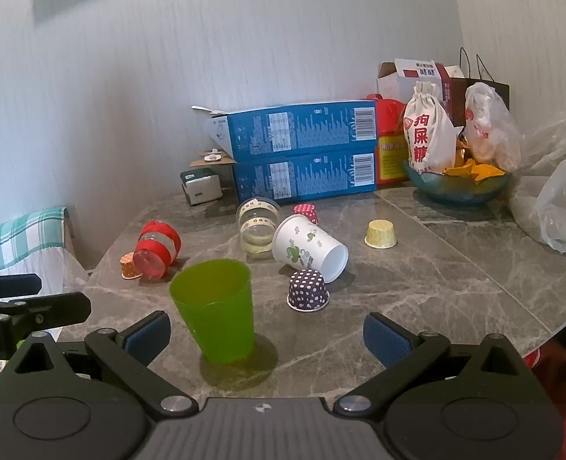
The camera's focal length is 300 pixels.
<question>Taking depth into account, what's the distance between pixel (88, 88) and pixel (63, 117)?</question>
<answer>roughly 0.119 m</answer>
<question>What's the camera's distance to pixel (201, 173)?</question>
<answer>Pixel (201, 173) sits about 0.761 m away.</answer>
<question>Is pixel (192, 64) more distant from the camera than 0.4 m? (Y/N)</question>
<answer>Y</answer>
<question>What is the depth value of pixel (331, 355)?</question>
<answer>0.266 m, roughly.</answer>
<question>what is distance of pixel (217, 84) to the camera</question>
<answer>0.763 m.</answer>
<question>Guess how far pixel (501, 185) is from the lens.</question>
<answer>About 0.448 m.</answer>
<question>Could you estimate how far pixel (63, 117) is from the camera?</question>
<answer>0.694 m.</answer>
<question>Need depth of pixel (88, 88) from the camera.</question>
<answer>Looks like 0.685 m.</answer>
